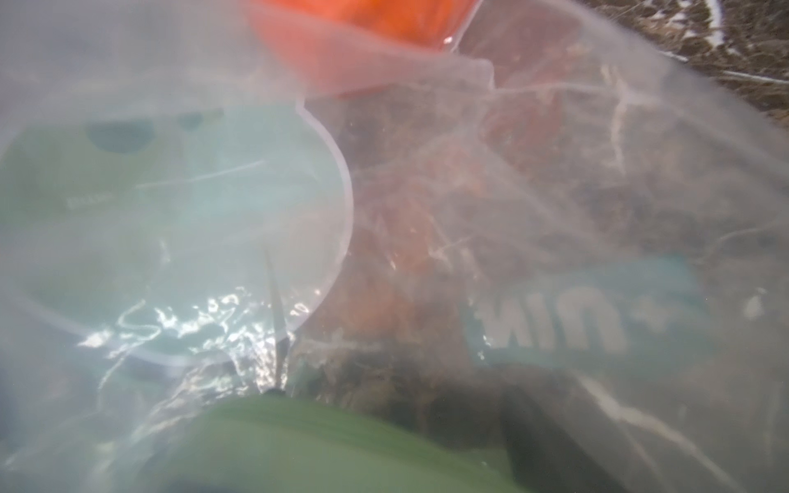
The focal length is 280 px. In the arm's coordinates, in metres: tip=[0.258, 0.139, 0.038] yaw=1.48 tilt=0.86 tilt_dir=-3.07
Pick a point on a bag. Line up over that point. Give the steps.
Bag: at (426, 214)
Spot straight below the gripper: (407, 394)
Error right in the picture: about 0.011 m
Error up in the picture: about 0.078 m
Picture right, in the arm's axes = (cos(yaw), sin(yaw)) = (cos(1.48), sin(1.48)) = (0.091, 0.996)
Picture up, in the arm's axes = (-sin(yaw), cos(yaw)) = (-0.996, 0.091)
Move = error right * picture right + error up * picture up = 0.011 * (0.091, 0.996) + 0.078 * (-0.996, 0.091) = (-0.077, 0.018) m
New position = tip + move = (0.258, 0.139) + (-0.077, 0.018) = (0.181, 0.157) m
Length of the move = sqrt((-0.077)^2 + 0.018^2) = 0.079 m
Lined up before moving (within 0.02 m)? 0.079 >= 0.02, so no
